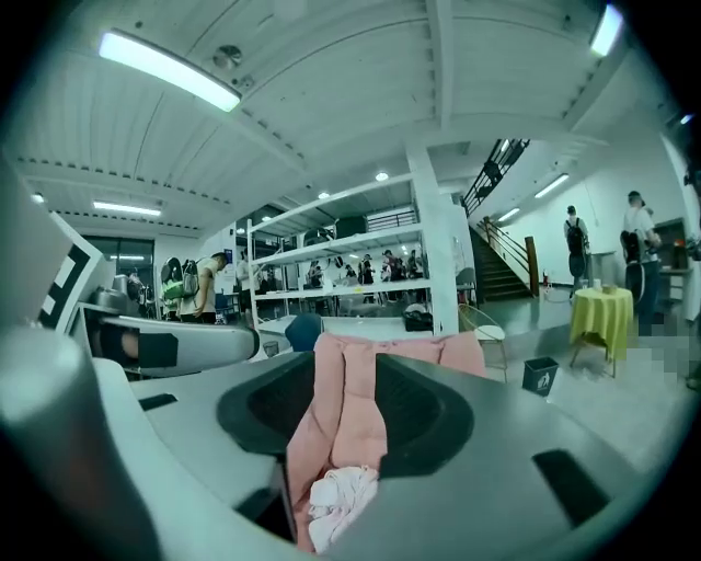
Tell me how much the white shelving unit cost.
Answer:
can't tell from the photo
At what distance from the camera does the spot at pixel (x=409, y=175) appear?
Answer:
The camera is 3.6 ft from the spot at pixel (x=409, y=175).
What's the distance from my viewpoint to the seat located at (x=351, y=423)?
Answer:
Somewhere near 1.5 ft.
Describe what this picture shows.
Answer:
A fisheye view of a large indoor workspace with pink fabric lying in front of the camera, white metal shelves, a staircase, a covered table and several people in the background.
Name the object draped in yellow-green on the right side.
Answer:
a table with a tablecloth
